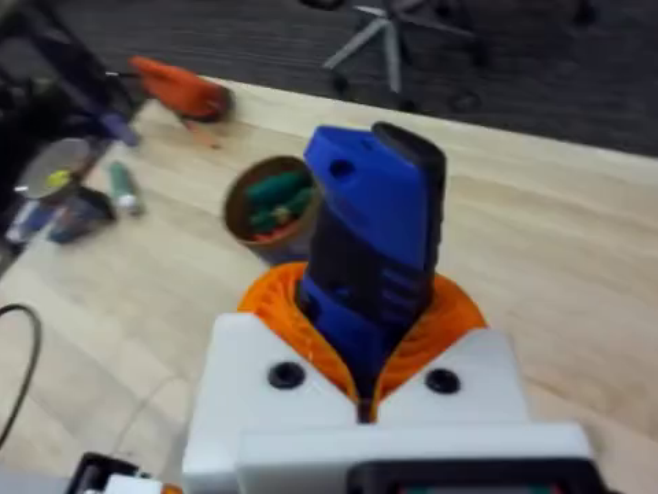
| distance between point (598, 95) and point (385, 50) (m) | 0.963 |
| point-to-point distance point (529, 36)–point (561, 246) (m) | 1.740 |
| 3D dist point (166, 84) to point (623, 379) (m) | 0.860 |
| point (529, 36) depth from viewpoint (m) | 1.992 |
